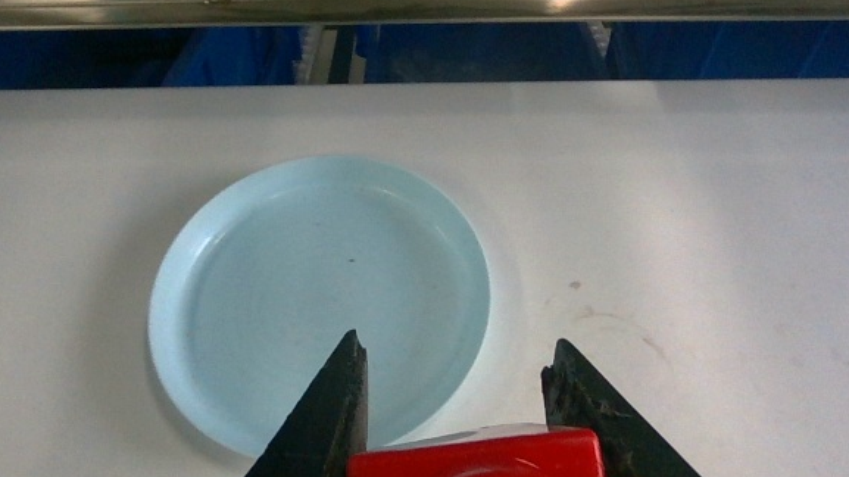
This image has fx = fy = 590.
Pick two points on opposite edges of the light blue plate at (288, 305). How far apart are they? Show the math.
True size ≈ 18.2 cm
Opposite edges: (150, 315), (488, 291)
Size in pixels = sqrt((488 - 150)^2 + (315 - 291)^2) = 339 px
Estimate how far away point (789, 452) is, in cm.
28.5
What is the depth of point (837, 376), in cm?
30.9
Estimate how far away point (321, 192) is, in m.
0.38
